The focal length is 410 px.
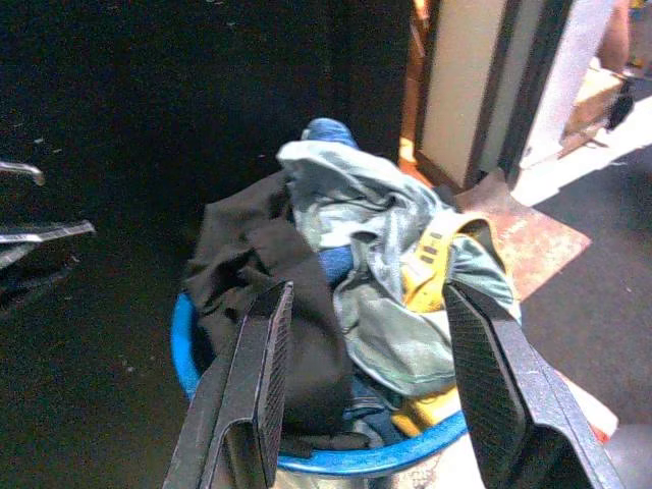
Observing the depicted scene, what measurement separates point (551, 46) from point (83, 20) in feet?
3.499

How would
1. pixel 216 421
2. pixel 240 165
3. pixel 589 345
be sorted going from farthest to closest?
1. pixel 589 345
2. pixel 240 165
3. pixel 216 421

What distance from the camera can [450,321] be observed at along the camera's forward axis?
0.111 m

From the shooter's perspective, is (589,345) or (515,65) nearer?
(589,345)

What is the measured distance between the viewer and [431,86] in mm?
1215

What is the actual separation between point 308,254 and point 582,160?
1376mm

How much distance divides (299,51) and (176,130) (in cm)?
14.9

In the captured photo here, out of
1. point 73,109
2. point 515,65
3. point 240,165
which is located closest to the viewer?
point 73,109

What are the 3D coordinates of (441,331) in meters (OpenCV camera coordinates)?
(0.075, 0.063, 0.273)

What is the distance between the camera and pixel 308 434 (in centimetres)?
26.0

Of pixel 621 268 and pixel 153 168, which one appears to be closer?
pixel 153 168

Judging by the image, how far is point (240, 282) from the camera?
1.129ft

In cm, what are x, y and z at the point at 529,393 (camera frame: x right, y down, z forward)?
(3.5, 2.7, 7.1)

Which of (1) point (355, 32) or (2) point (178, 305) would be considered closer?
(2) point (178, 305)

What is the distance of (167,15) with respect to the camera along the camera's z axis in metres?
0.332

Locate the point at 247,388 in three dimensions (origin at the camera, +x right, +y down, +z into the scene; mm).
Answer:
(-15, 27, 74)

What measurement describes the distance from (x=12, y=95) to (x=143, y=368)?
34.7 centimetres

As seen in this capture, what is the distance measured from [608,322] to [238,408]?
104.0 cm

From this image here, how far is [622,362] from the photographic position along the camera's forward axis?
82.3 centimetres

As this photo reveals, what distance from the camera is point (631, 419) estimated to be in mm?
745

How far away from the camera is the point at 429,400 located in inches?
10.73

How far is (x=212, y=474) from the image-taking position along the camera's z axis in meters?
0.062

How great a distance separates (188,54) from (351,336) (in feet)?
0.913
